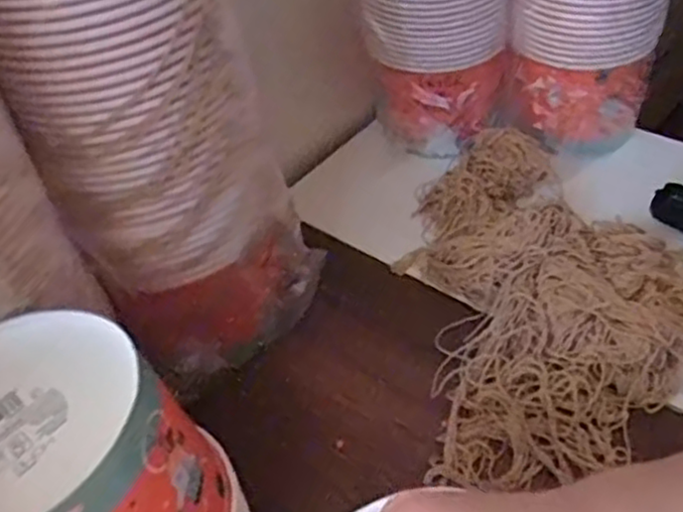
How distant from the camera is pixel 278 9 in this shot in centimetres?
77.4

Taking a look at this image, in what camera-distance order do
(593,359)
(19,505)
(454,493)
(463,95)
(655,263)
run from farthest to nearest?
(463,95), (655,263), (593,359), (19,505), (454,493)

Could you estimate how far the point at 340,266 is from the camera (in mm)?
734

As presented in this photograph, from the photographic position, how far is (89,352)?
0.405 m

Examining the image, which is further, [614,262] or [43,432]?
[614,262]

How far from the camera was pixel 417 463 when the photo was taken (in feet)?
1.893

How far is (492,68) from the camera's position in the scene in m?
0.723

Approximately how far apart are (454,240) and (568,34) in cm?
25.7

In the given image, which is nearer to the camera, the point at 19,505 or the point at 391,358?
the point at 19,505

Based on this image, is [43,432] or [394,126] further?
[394,126]

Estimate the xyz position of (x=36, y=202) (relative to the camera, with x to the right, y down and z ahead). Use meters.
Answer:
(-0.179, -0.033, 0.439)

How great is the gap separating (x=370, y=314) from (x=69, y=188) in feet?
1.045

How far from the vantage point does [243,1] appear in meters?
0.784

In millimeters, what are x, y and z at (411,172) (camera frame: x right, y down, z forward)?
(79, -93, 775)

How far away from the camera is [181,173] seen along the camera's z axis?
1.608ft

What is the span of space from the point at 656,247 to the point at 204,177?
432 mm

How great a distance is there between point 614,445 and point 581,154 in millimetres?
344

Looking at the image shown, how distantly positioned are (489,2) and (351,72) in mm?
174

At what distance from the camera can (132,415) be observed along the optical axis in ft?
1.247

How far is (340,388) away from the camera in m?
0.634

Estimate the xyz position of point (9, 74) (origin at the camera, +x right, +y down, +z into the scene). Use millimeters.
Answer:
(-190, -106, 419)

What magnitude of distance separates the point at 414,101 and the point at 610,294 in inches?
12.00

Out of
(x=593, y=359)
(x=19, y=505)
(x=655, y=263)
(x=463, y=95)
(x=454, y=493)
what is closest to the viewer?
(x=454, y=493)
